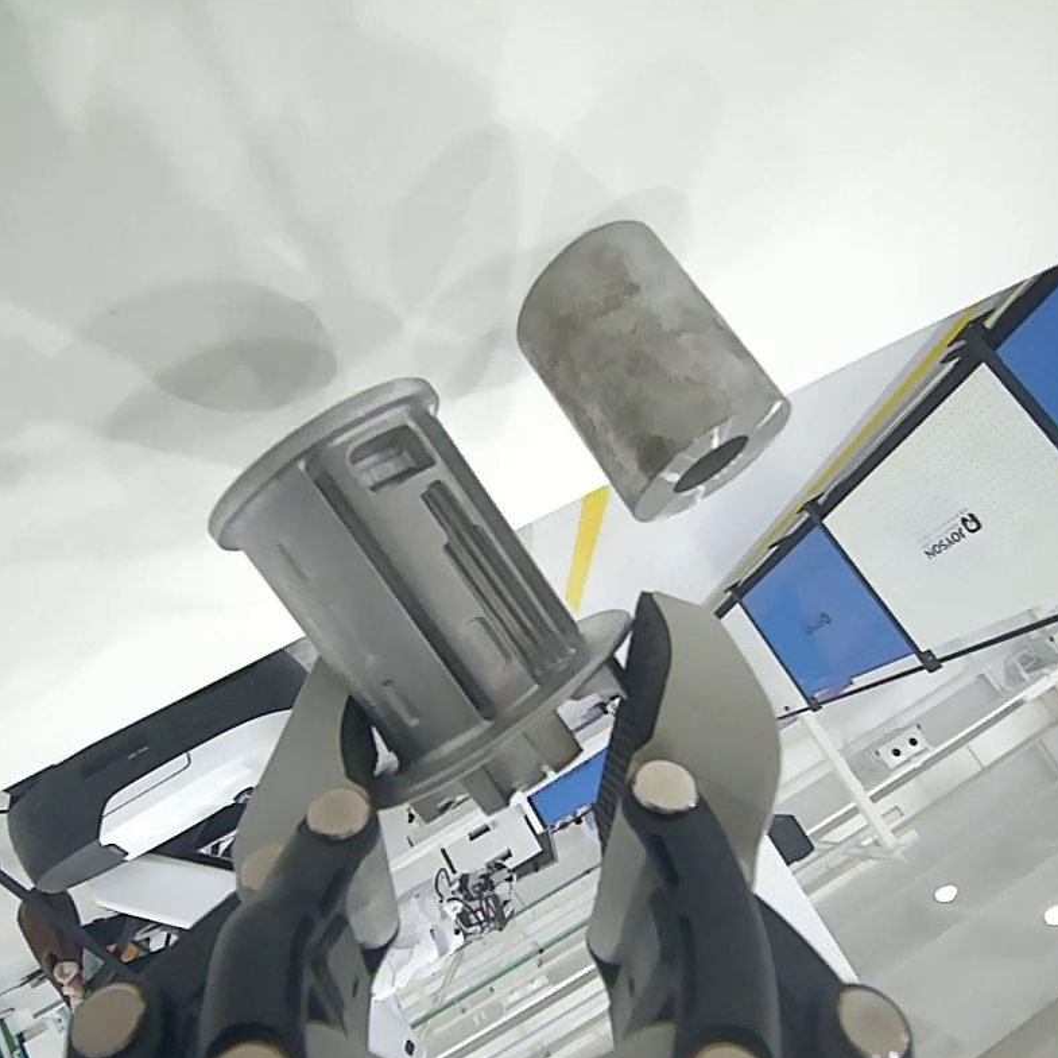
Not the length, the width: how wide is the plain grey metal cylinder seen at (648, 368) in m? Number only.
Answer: 0.039
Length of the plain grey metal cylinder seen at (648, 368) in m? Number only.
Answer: 0.061
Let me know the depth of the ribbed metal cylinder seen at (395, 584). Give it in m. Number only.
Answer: 0.094
